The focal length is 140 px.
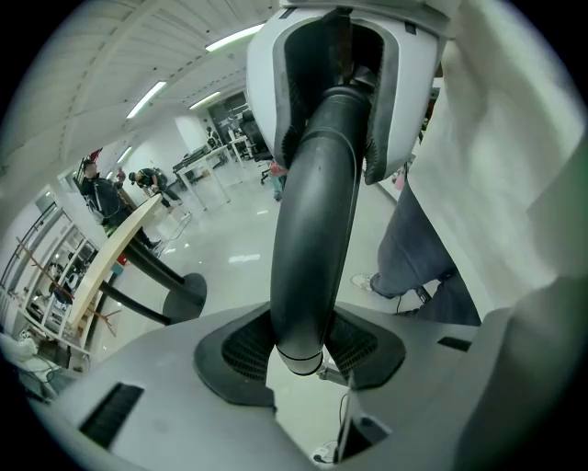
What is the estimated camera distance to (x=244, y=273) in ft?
3.39

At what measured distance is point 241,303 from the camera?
865 millimetres

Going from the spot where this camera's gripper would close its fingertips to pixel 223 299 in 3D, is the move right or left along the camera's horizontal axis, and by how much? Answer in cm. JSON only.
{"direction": "left", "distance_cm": 55.4}

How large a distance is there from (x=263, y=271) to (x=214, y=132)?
253.79 inches

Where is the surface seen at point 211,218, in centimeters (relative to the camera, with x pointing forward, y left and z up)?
(180.8, 123.2, 24.3)

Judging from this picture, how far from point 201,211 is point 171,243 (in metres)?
0.73

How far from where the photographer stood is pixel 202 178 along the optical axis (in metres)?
4.26

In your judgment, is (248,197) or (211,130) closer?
(248,197)

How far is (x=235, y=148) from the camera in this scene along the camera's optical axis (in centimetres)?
302.8

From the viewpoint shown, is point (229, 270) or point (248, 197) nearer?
point (229, 270)

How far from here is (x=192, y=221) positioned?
1.93 m

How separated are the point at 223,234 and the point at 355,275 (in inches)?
54.44

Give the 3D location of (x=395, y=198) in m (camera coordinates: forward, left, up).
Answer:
(1.073, -0.864, 0.331)

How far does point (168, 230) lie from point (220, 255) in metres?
1.77

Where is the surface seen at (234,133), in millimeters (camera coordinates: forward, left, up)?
(2920, 1609, 2589)

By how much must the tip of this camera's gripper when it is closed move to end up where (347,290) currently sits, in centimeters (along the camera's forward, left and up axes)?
(68.6, -29.6, -28.1)

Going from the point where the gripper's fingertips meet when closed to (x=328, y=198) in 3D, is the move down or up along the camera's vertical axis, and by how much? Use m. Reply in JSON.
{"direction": "up", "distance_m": 0.070}

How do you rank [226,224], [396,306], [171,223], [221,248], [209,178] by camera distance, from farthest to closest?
[209,178] → [171,223] → [226,224] → [221,248] → [396,306]

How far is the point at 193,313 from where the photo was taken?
2.769 feet

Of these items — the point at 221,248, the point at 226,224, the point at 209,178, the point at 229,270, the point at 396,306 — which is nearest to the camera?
the point at 396,306

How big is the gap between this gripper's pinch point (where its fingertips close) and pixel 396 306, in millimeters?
851

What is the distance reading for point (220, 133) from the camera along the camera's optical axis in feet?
14.94

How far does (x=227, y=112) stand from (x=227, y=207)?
5.12m

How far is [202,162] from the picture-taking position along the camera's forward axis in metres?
1.55

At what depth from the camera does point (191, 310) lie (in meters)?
0.86

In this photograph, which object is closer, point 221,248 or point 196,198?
point 221,248

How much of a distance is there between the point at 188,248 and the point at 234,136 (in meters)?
3.04
